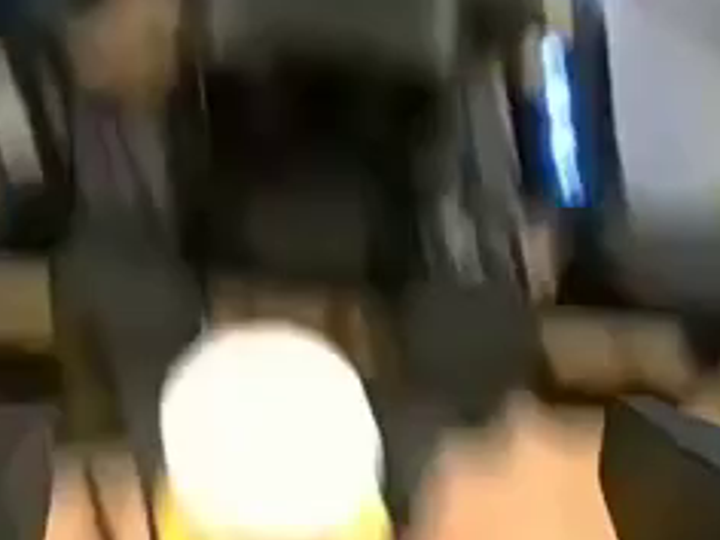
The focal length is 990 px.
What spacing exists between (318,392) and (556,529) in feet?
1.60

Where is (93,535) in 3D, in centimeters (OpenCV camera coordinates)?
(-18.1, 17.9, 65.3)

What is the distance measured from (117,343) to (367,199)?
57 mm

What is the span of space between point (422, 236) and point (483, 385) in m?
0.03

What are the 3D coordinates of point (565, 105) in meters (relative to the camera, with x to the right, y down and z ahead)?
(0.455, -0.371, 2.300)

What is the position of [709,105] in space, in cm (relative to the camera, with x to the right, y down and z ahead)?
(97.2, -46.4, 291.2)

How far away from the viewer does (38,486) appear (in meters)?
0.10

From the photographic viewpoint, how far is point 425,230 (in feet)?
0.67

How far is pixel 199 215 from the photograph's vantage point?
0.648 feet

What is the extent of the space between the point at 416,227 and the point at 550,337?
1.40 inches

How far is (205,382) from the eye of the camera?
0.424 ft

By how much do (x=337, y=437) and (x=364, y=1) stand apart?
73mm

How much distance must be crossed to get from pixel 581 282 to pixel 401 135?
0.05 metres

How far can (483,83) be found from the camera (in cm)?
17.2

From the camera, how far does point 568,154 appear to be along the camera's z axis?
2.33m

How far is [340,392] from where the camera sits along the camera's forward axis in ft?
0.42

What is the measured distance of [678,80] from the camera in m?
3.06

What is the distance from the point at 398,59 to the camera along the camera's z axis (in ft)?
0.53

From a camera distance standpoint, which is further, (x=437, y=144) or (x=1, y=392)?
(x=1, y=392)
